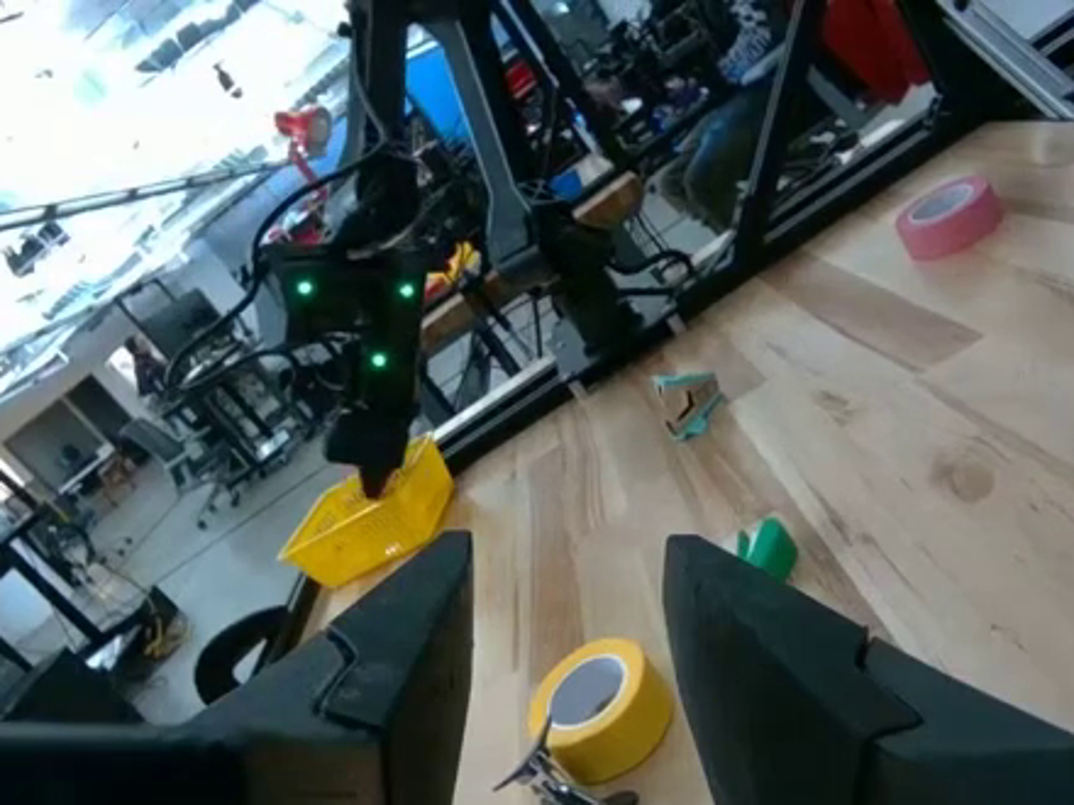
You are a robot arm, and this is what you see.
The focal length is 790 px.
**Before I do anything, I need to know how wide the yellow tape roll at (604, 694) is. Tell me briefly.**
I'd put it at 0.056 m.

